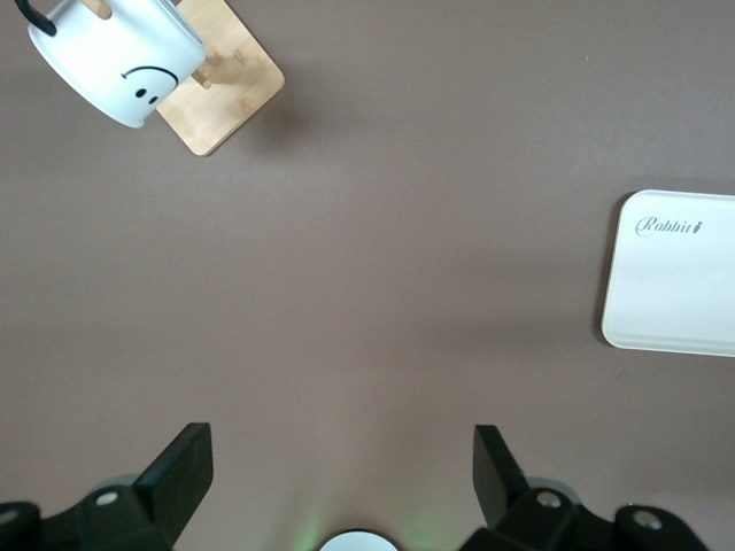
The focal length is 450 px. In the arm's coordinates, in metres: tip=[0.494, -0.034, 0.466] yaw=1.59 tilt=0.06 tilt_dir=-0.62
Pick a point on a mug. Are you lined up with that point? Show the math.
Mug: pixel (126, 60)
Going straight down, the gripper lands at: (376, 277)
Error right in the image ≈ -0.166 m
Error up in the image ≈ 0.200 m
Image right, in the arm's axes = (cos(yaw), sin(yaw)) = (cos(1.59), sin(1.59)) = (-0.019, 1.000)
Image up, in the arm's axes = (-sin(yaw), cos(yaw)) = (-1.000, -0.019)
Move = error right × image right + error up × image up = -0.166 × (-0.019, 1.000) + 0.200 × (-1.000, -0.019) = (-0.197, -0.170) m
New position = tip + move = (0.494, -0.034) + (-0.197, -0.170) = (0.297, -0.204) m
Distance to move = √((-0.197)² + (-0.170)²) = 0.260 m
Lined up (within 0.02 m)? 0.260 ≥ 0.02, so no
